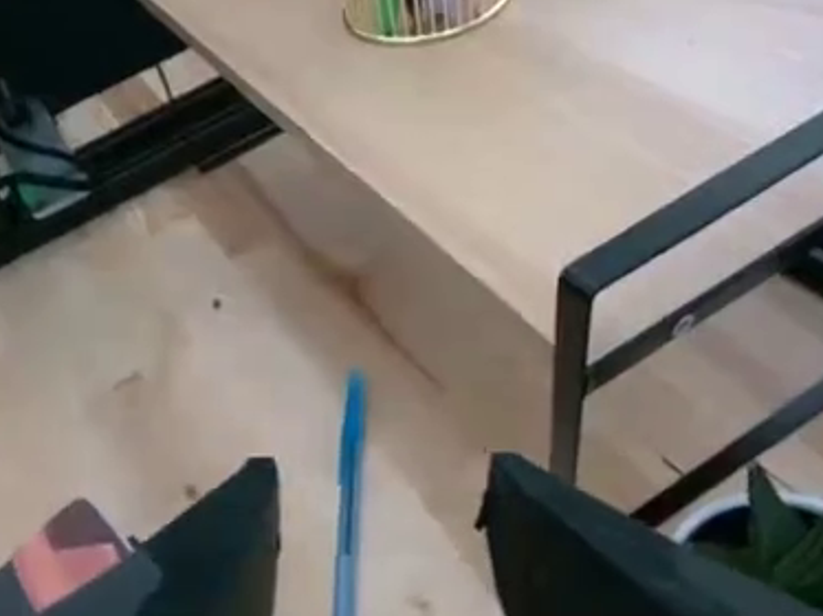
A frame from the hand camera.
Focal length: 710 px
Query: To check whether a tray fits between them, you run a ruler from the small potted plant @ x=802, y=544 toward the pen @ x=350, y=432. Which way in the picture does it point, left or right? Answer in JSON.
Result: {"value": "left"}
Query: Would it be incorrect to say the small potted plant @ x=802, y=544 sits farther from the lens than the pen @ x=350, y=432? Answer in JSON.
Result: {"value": "yes"}
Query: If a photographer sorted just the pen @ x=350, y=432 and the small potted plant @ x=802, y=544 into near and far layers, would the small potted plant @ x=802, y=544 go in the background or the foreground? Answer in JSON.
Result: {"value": "the foreground"}
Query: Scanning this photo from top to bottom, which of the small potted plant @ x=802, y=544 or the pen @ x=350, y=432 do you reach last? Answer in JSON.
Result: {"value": "the small potted plant"}
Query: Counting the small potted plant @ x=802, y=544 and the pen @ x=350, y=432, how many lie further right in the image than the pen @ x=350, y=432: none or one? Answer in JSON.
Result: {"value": "one"}
